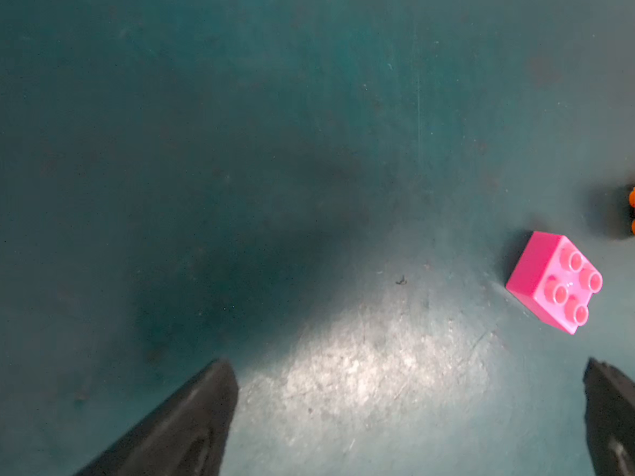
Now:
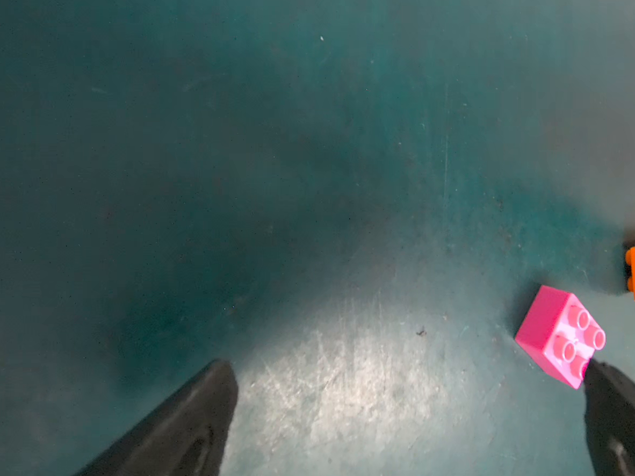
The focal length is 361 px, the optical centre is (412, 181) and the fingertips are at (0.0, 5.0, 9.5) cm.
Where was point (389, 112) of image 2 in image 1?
[351, 52]
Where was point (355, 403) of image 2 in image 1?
[334, 353]
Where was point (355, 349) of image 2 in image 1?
[330, 300]
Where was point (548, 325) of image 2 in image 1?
[540, 270]
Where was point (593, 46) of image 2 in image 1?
out of view
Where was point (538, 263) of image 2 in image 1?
[528, 208]
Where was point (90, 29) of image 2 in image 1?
out of view
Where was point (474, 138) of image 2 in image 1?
[449, 78]
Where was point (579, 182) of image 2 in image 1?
[573, 122]
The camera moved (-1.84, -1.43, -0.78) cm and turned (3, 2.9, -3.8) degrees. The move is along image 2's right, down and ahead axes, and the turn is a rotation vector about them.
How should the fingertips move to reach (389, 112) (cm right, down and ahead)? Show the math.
Match in image 1: (351, 52)
Lens distortion: small
Without the rotation = (351, 52) rotated by (-3, -2.9, 3.8) degrees = (341, 68)
Shift in x = 341 − 389 = -48 px
Pixels from centre = 341 − 412 = -71 px
Depth = (focal length × move right − pixels from centre × move ahead) / shift = (361 × (-1.84) − (-71) × (-0.78)) / (-48) = (-664.24 − 55.38) / (-48) = -719.62 / (-48) = 15.0 cm
Right of the camera ≈ -1.0 cm
Down from the camera ≈ -2.7 cm
Offset = (right, down, depth) − fingertips = (-1.0, -2.7, 15.0) − (0.0, 5.0, 9.5) = (-1.0, -7.7, 5.5) cm
Between the fingers? no
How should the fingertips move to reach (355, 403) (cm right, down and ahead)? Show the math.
Match in image 1: (334, 353)
Lens distortion: small
Without the rotation = (334, 353) rotated by (-3, -2.9, 3.8) degrees = (300, 373)
Shift in x = 300 − 355 = -55 px
Pixels from centre = 300 − 412 = -112 px
Depth = (focal length × move right − pixels from centre × move ahead) / shift = (361 × (-1.84) − (-112) × (-0.78)) / (-55) = (-664.24 − 87.36) / (-55) = -751.6 / (-55) = 13.7 cm
Right of the camera ≈ -2.2 cm
Down from the camera ≈ 7.9 cm
Offset = (right, down, depth) − fingertips = (-2.2, 7.9, 13.7) − (0.0, 5.0, 9.5) = (-2.2, 2.9, 4.2) cm
Between the fingers? no
